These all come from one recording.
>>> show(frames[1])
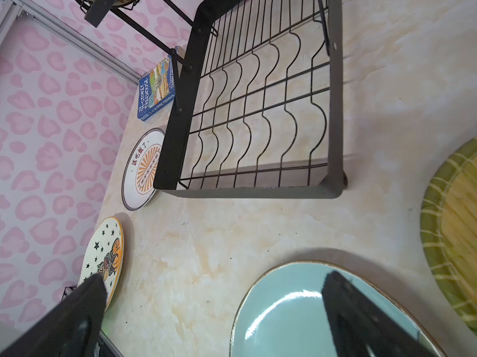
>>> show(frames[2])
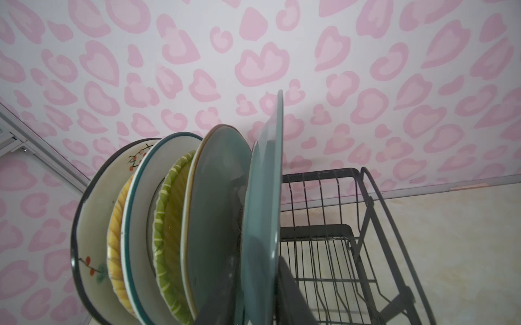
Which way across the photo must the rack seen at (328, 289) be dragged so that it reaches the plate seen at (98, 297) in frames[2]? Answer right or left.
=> left
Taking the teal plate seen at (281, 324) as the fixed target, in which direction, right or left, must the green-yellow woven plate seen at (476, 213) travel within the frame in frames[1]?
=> left
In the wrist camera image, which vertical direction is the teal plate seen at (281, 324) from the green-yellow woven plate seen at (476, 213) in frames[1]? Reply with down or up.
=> down
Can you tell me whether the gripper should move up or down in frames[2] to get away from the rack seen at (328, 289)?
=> up
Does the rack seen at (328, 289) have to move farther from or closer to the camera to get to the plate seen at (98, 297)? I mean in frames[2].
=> closer
